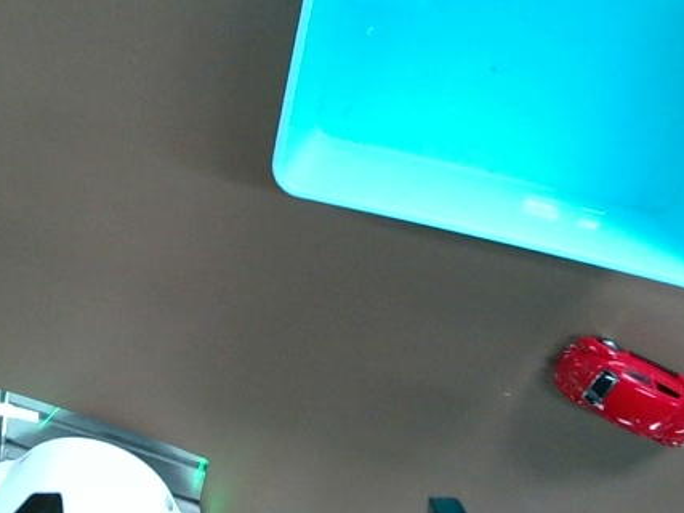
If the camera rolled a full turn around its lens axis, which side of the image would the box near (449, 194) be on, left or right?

right

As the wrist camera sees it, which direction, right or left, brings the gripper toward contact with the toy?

right

